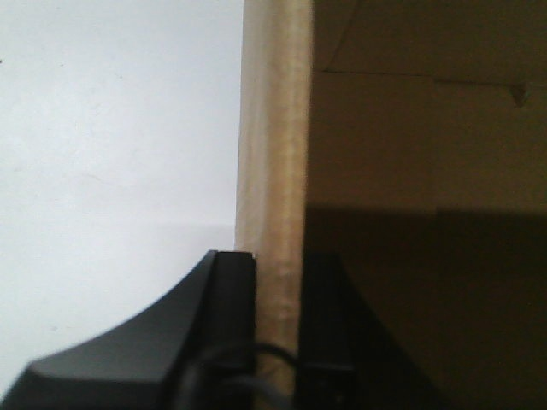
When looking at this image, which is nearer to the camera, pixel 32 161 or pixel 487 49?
pixel 487 49

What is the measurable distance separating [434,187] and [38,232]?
33.2 cm

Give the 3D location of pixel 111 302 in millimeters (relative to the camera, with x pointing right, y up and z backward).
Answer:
(-125, -96, -348)

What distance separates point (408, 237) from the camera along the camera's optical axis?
329 mm

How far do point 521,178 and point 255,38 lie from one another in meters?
0.289

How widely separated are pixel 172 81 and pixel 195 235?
0.162 metres

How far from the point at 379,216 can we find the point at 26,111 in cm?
33.5

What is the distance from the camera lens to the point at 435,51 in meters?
0.311

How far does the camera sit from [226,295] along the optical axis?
0.093m

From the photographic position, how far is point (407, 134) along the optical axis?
0.346 m

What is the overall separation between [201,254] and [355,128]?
17.2cm

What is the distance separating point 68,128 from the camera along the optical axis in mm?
401

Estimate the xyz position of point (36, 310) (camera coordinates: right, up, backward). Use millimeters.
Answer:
(-181, -99, -338)

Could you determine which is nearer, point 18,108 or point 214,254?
point 214,254

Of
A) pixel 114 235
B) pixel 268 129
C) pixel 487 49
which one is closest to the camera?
pixel 268 129

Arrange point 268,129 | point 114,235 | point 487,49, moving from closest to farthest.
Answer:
point 268,129
point 487,49
point 114,235

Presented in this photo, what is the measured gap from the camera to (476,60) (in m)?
0.320

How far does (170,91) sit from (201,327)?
376 millimetres

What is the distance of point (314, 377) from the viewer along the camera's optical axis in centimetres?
7.1

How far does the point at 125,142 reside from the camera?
1.325 feet

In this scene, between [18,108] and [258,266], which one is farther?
[18,108]

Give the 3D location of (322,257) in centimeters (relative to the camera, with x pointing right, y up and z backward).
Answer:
(1.5, -1.8, -10.6)

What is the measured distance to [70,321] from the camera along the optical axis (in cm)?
33.8
